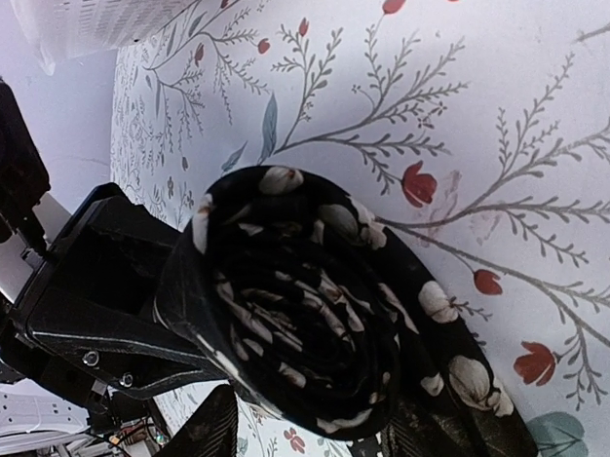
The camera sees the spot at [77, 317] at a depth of 9.2 cm.
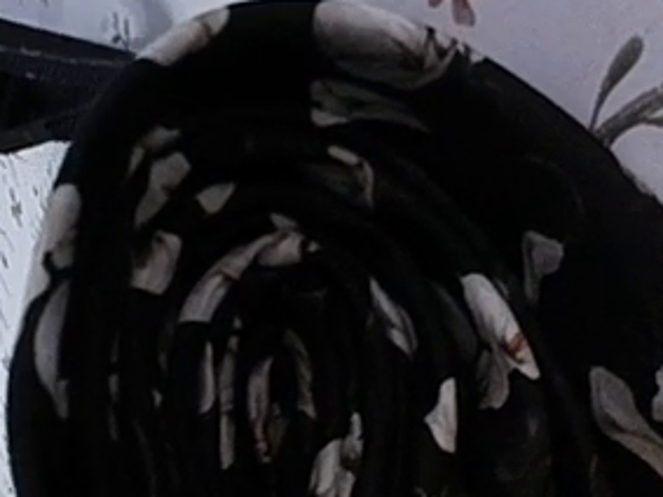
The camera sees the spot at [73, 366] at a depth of 7.7 cm.
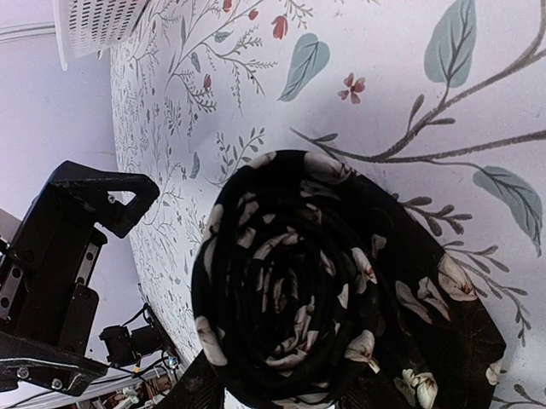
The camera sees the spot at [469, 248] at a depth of 6.9 cm.
